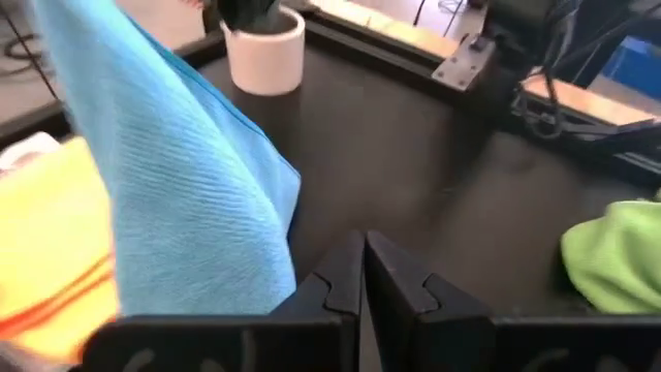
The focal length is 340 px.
Query: Check: the surface at (580, 262) nearer than 0.2 m to camera? Write 1 for yes and 0 for no.
Result: 0
Query: Which one is deeper in the image, the surface at (349, 306) or the surface at (509, 256)?
Result: surface at (509, 256)
Query: Nearer to camera: the surface at (533, 184), or the surface at (304, 252)?
Result: surface at (304, 252)
Query: How far is the surface at (20, 138) to the surface at (580, 262) in m? Digits only.
Result: 0.530
Query: Find out if the surface at (525, 310) is farther than 0.1 m from the camera
Write 1 for yes and 0 for no.
Result: 1
Query: Please report the distance between the lens and the surface at (20, 138). Report lengths in m. Digits only.
Result: 0.328
